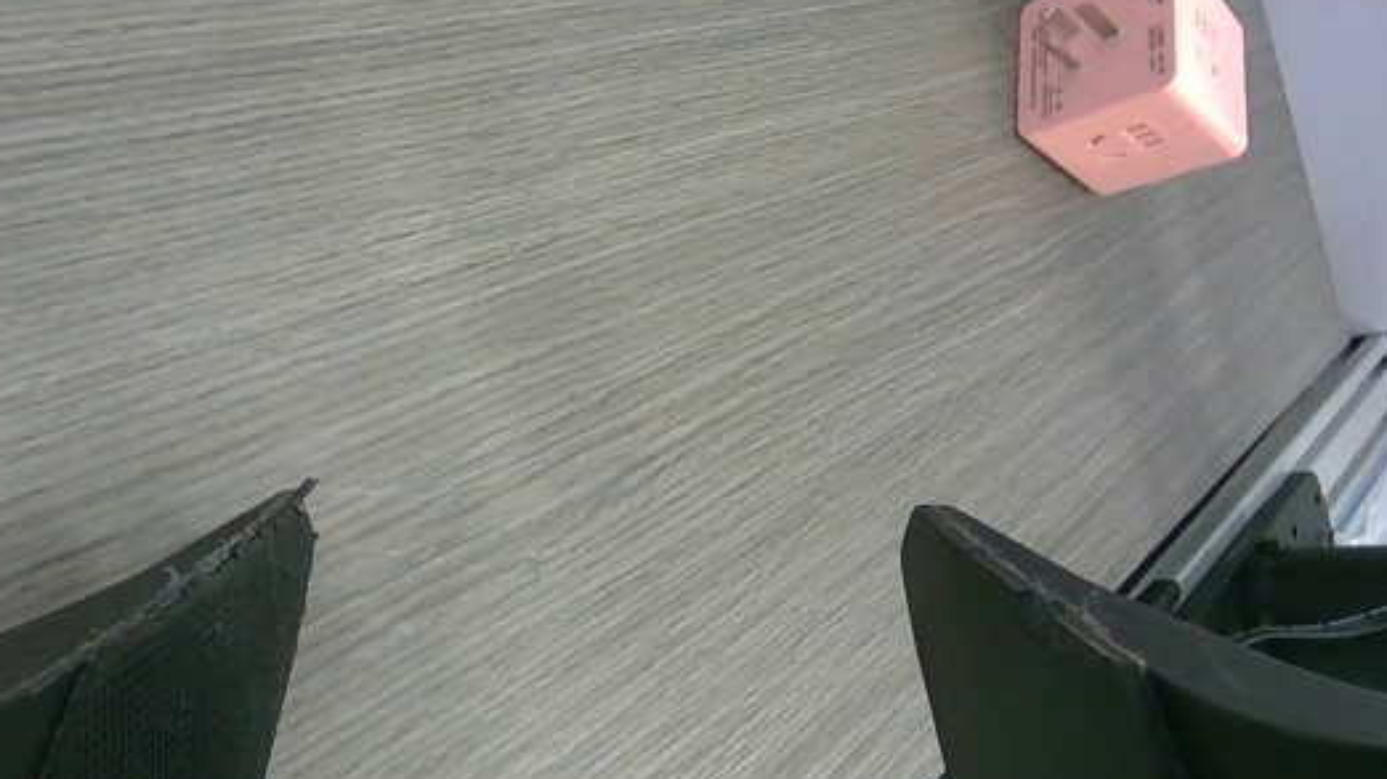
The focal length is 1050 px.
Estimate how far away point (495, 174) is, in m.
0.236
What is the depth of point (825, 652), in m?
0.286
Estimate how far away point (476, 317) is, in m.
0.228
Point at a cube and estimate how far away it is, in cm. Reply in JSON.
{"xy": [1130, 83], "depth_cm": 35.7}
